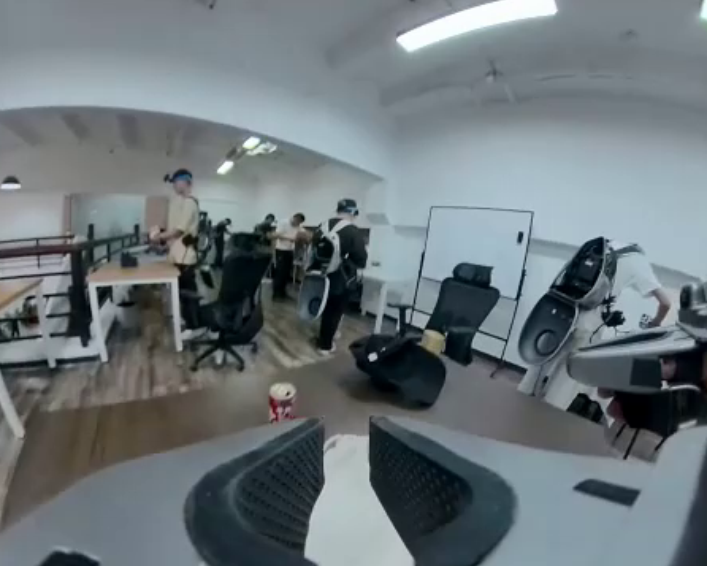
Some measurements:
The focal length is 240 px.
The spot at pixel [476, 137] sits 2.50 metres from the camera.
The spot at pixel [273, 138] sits 2.22 metres from the camera.
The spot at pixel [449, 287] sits 1.89 metres from the camera.
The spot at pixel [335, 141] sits 2.68 metres from the camera.
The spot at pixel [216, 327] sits 1.68 metres from the camera.
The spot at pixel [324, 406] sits 0.51 metres from the camera.
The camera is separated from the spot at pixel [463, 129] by 2.59 metres.
